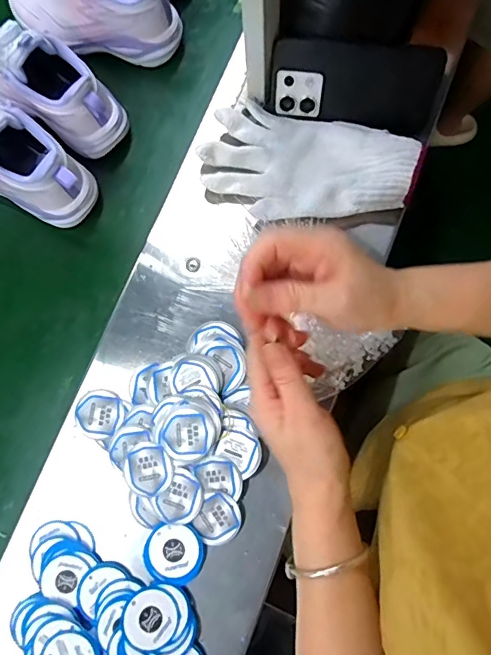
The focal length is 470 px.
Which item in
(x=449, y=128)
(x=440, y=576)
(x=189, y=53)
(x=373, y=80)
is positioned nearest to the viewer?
(x=440, y=576)

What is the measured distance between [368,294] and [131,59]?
1.424 feet

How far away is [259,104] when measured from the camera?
50.0 cm

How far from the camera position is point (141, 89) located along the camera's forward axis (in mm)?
545

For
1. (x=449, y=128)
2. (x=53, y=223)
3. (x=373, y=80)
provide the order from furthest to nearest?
1. (x=449, y=128)
2. (x=53, y=223)
3. (x=373, y=80)

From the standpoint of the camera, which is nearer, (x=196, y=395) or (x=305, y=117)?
(x=196, y=395)

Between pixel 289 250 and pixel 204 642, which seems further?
pixel 204 642

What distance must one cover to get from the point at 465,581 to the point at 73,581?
32.8 cm

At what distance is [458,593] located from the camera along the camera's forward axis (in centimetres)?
25.1

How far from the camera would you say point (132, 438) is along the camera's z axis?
1.435 feet

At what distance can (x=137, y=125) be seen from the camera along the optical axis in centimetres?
54.4

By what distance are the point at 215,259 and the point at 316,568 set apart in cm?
29.0

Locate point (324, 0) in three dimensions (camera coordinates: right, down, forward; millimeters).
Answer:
(70, -292, 416)

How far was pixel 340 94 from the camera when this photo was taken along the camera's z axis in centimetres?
47.0

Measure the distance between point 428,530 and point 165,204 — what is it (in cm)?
38.9

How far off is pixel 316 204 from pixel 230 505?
0.293 meters

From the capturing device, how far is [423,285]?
1.047ft

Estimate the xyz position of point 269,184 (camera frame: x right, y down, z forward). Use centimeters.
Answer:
(2.5, -14.4, 47.2)

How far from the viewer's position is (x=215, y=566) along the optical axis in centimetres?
41.6

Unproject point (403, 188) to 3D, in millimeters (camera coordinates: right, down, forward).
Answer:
(151, -132, 446)

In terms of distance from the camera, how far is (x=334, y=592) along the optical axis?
0.333 metres

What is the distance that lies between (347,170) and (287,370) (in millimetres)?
244

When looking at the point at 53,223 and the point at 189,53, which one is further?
the point at 189,53
